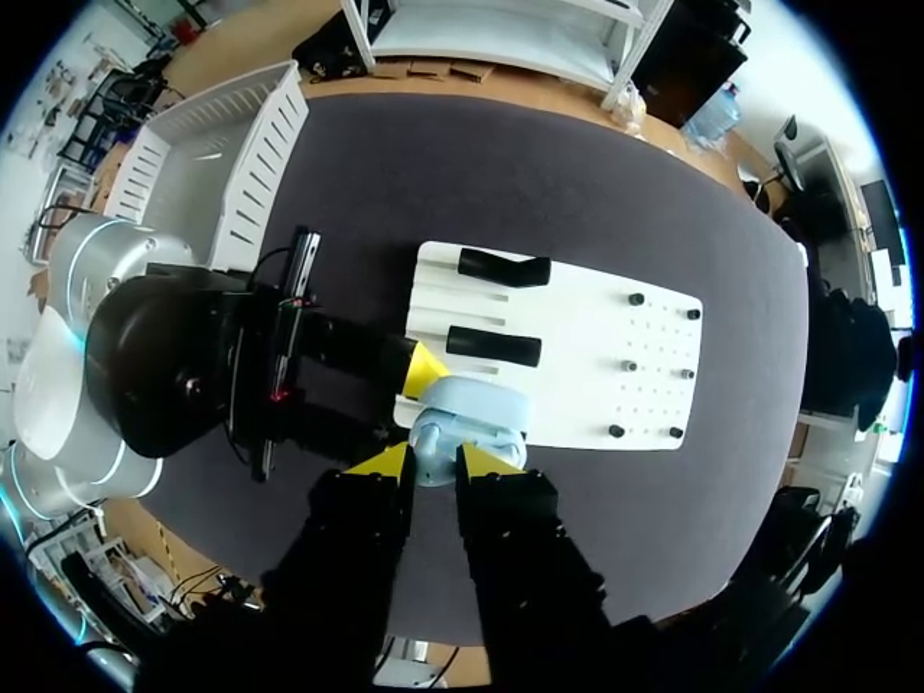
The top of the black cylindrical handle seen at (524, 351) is 0.04 m above the table.
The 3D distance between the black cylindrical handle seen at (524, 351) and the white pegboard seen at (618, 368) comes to 0.10 m.
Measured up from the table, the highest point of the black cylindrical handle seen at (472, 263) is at 0.04 m.
